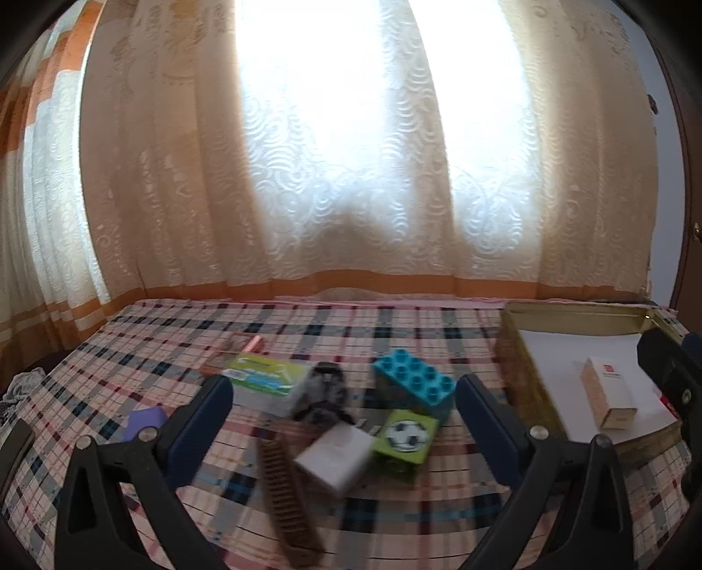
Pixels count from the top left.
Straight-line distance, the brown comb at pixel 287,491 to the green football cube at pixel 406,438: 82 millimetres.
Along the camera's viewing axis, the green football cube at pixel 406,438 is 148 millimetres out.
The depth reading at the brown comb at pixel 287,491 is 134 millimetres.
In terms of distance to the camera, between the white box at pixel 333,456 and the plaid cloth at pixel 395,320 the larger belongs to the plaid cloth.
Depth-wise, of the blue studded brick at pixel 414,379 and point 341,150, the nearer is the blue studded brick at pixel 414,379.
